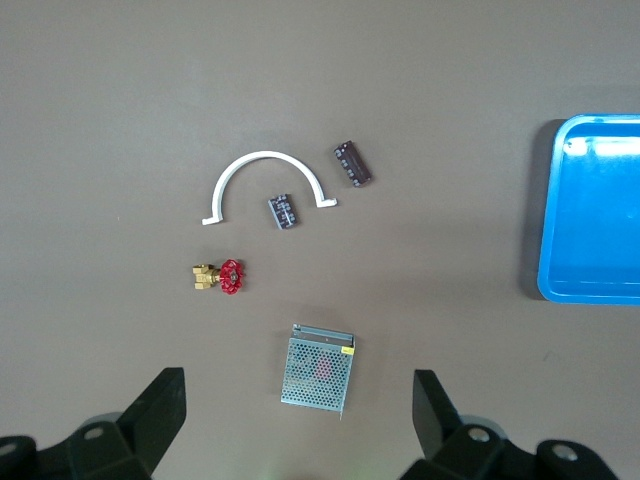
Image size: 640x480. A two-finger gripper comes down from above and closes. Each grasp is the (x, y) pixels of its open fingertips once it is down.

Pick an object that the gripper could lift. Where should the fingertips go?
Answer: [[259, 145], [262, 165]]

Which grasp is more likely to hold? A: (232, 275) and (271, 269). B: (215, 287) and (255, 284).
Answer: B

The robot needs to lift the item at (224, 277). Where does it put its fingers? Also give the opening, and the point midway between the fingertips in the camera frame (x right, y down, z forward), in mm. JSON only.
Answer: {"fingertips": [[230, 246], [234, 301]], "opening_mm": 86, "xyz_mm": [-139, 46, 593]}

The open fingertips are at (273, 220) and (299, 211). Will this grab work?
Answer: Yes

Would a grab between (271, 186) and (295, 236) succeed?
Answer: Yes

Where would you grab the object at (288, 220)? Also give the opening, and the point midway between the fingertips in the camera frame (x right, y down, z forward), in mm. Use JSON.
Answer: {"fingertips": [[270, 217], [299, 205]], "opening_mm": 47, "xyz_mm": [-58, -49, 579]}

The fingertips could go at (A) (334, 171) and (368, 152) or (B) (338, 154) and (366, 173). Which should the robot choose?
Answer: A

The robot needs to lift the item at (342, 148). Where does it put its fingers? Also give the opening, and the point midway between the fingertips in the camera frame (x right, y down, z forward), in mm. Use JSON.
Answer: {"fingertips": [[338, 173], [366, 154]], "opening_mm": 49, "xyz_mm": [43, -116, 562]}

